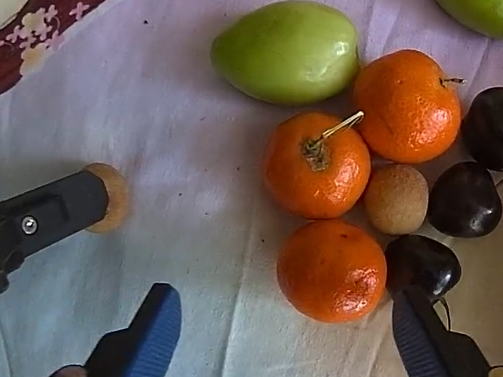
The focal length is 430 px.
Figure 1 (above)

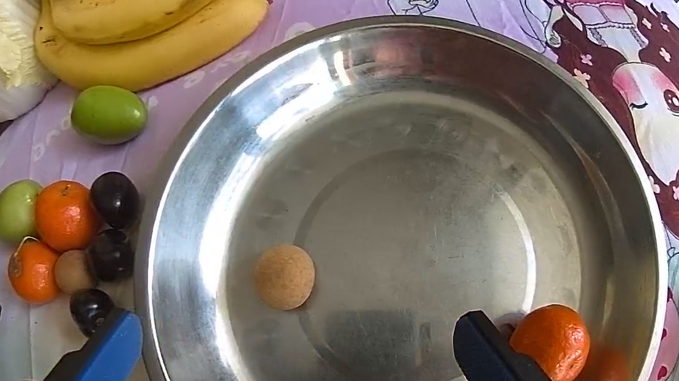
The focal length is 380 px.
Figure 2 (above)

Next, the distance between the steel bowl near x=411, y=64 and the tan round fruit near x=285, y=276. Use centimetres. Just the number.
12.5
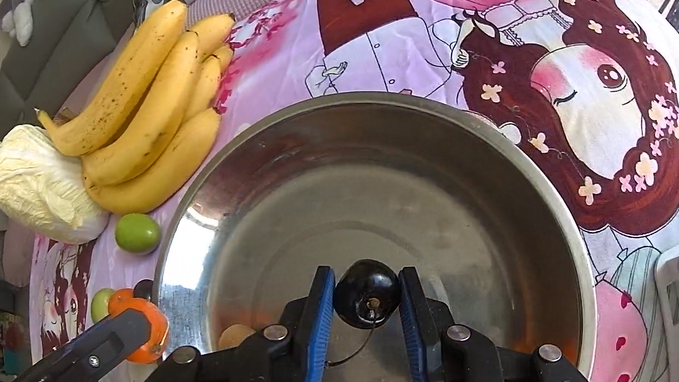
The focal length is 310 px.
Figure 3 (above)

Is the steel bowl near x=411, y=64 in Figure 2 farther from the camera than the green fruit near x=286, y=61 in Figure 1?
Yes.
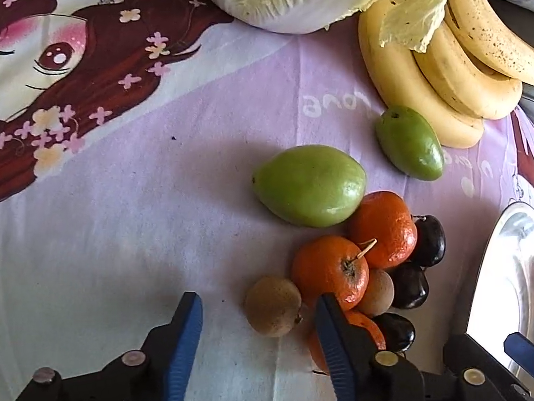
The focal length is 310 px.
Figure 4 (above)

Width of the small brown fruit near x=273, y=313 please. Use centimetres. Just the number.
2.6
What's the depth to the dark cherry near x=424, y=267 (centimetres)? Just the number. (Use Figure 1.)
13.9
